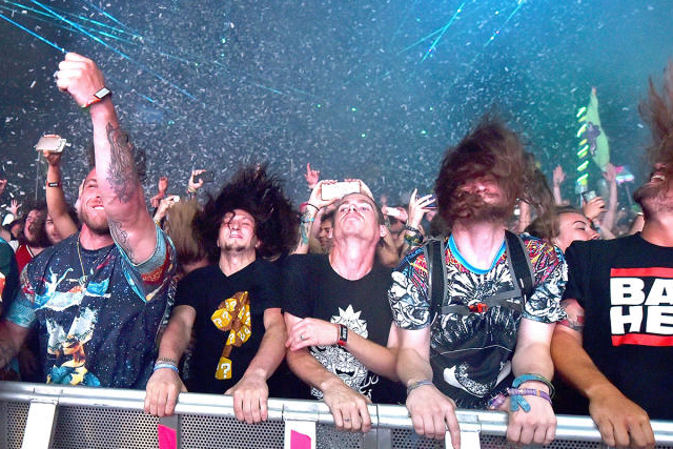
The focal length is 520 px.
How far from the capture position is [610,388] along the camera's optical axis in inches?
61.5

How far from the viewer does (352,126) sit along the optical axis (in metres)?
9.51

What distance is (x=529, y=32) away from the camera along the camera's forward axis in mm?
9260

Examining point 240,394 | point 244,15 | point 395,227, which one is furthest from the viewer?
point 244,15

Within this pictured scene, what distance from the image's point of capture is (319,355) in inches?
79.7

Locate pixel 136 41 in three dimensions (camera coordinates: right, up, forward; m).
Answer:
(-3.49, 3.19, 8.79)

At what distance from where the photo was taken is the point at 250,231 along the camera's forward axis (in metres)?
2.42

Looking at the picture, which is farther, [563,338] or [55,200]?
[55,200]

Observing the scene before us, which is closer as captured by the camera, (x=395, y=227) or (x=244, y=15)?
(x=395, y=227)

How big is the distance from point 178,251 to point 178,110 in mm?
6738

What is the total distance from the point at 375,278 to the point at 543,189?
54.5 inches

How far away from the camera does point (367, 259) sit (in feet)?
7.36

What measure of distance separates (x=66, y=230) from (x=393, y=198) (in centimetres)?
730

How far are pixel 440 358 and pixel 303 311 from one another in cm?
55

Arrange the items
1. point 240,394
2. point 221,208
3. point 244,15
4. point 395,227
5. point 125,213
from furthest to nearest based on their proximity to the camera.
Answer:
1. point 244,15
2. point 395,227
3. point 221,208
4. point 125,213
5. point 240,394

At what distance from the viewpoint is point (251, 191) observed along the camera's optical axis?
3104 mm

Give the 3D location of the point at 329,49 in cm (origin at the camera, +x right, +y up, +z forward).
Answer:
(-13, 306, 908)

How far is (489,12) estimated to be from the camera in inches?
355

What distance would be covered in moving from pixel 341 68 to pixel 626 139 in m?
5.58

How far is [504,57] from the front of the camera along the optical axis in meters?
9.53

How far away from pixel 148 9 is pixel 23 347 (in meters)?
7.92

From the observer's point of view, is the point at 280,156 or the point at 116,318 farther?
the point at 280,156

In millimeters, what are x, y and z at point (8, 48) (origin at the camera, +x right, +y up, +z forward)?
(-5469, 2932, 8270)
